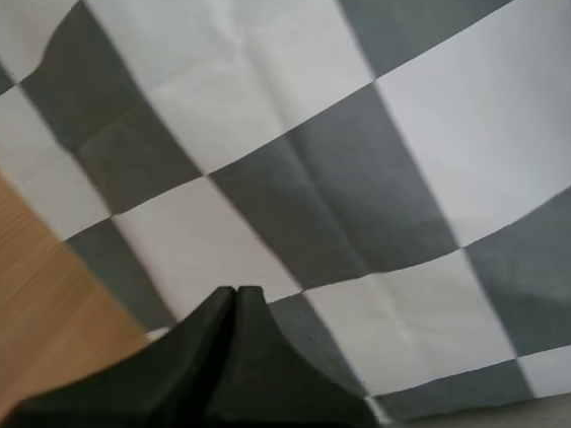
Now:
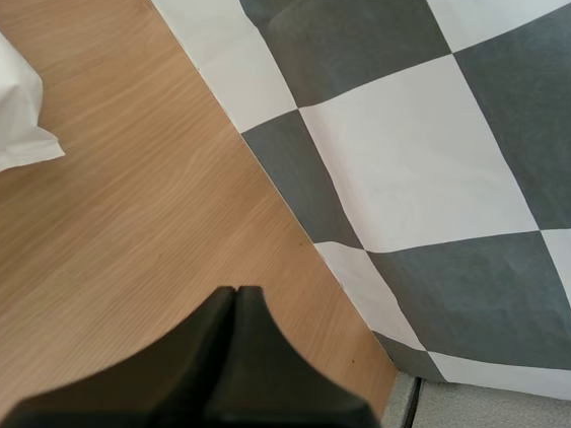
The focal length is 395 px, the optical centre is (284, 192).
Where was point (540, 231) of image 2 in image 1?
[304, 291]
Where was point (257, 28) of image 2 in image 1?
[67, 155]
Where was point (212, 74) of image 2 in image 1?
[30, 192]
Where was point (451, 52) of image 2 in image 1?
[204, 174]
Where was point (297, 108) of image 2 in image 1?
[109, 216]
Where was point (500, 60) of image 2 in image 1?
[236, 179]
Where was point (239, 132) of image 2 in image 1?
[60, 241]
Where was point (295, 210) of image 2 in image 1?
[123, 305]
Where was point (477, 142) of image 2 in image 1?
[241, 233]
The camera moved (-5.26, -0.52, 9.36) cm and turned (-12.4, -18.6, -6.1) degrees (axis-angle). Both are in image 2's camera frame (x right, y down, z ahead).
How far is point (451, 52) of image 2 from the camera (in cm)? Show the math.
Same point in image 1: (204, 174)
Lens distortion: small
With the camera's turn undone = (204, 174) rotated by (12.4, 18.6, 6.1) degrees = (340, 84)
Parallax in x = 340 - 451 = -111 px
Pixels from centre = 340 - 284 = 56 px
Depth = (focal length * move right - pixels from centre * move ahead) / parallax = (395 * (-5.26) - 56 * 9.36) / (-111) = (-2077.7 - 524.16) / (-111) = -2601.86 / (-111) = 23.4 cm
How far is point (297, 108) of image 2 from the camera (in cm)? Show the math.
Same point in image 1: (109, 216)
Lens distortion: small
With the camera's turn undone = (109, 216) rotated by (12.4, 18.6, 6.1) degrees = (249, 120)
Parallax in x = 249 - 297 = -48 px
Pixels from centre = 249 - 284 = -35 px
Depth = (focal length * move right - pixels from centre * move ahead) / parallax = (395 * (-5.26) - (-35) * 9.36) / (-48) = (-2077.7 - (-327.6)) / (-48) = -1750.1 / (-48) = 36.5 cm
